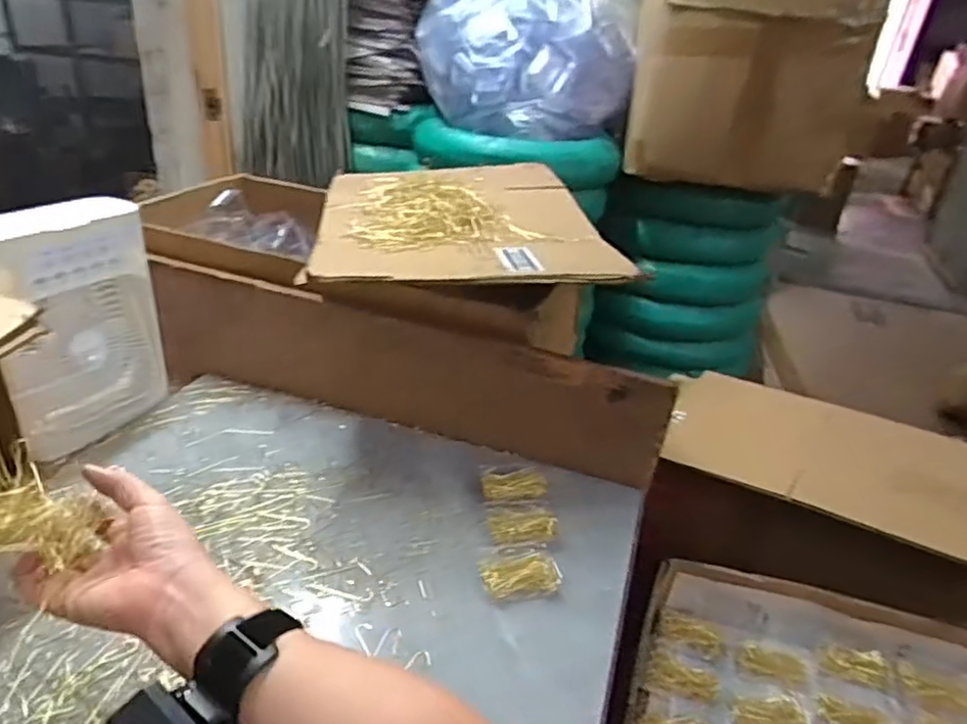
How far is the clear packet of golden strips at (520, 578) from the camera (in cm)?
65.5
